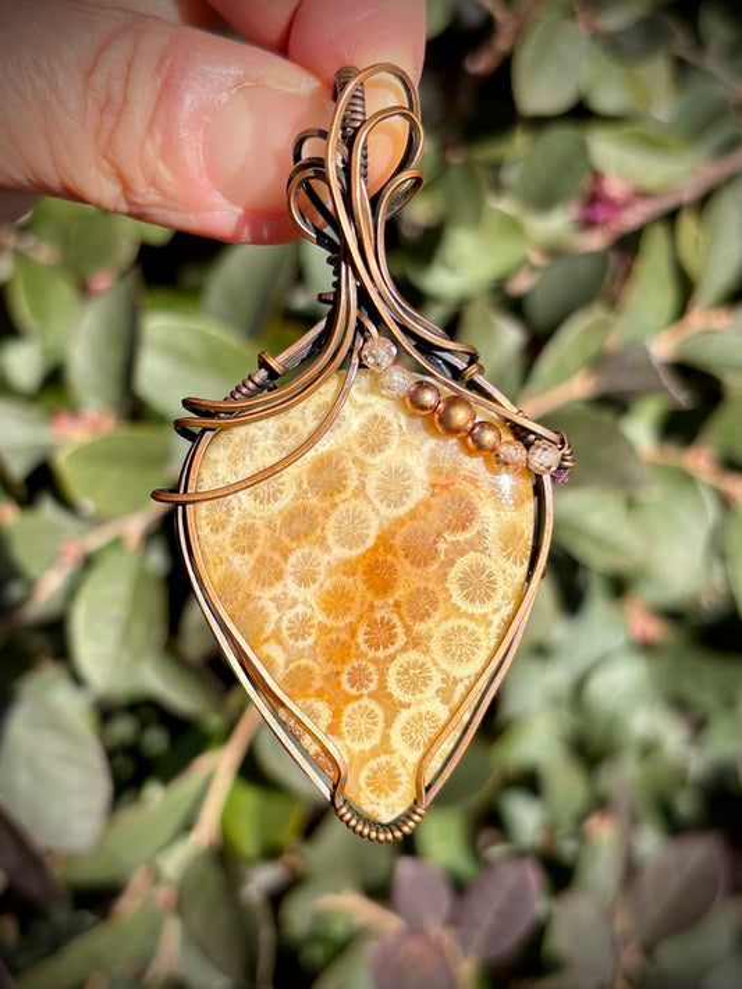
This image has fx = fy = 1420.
Quick one: is the teardrop shaped stone @ (366,575) under 2.2 inches wide?
(A) No (B) Yes
B
Tell me how wide the pendant @ (365,505) is.
(A) 0.3 inches (B) 0.2 inches (C) 1.5 inches (D) 0.7 inches
C
Let me know the depth of the teardrop shaped stone @ (366,575).
(A) 3.2 inches (B) 5.5 inches
B
longest dimension the pendant @ (365,505)
(A) 4.8 inches (B) 1.8 inches (C) 3.0 inches
C
